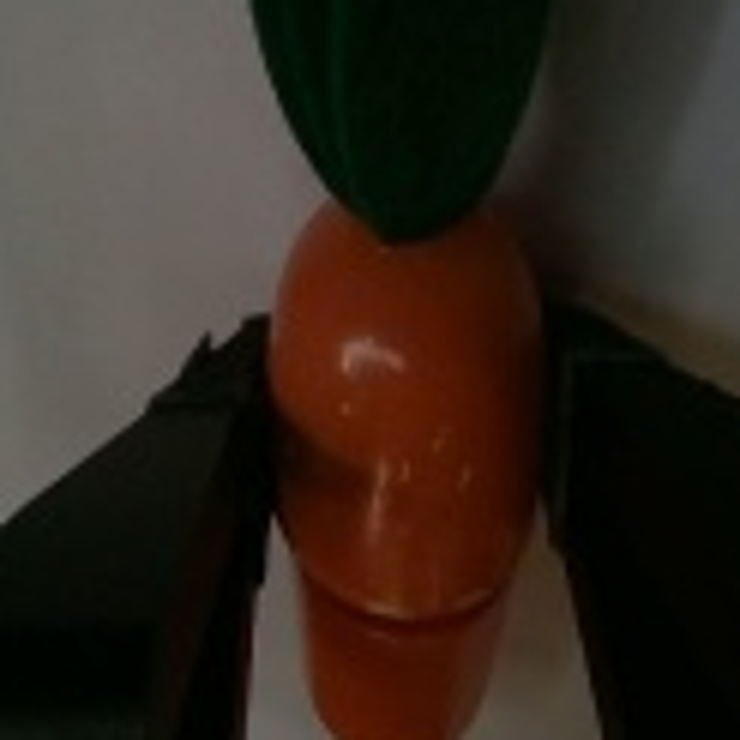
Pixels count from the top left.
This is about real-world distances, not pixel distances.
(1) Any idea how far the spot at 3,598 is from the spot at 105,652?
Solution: Straight line: 0.4 inches.
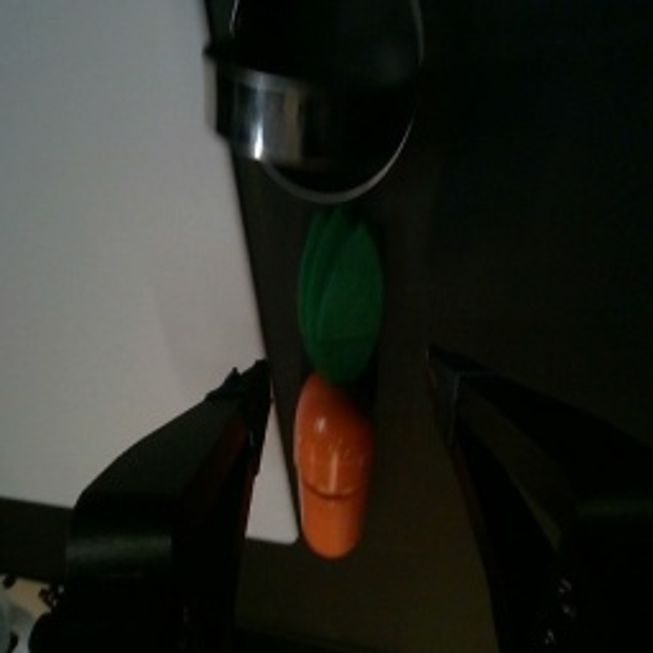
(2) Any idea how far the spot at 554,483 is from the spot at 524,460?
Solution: Straight line: 0.4 inches.
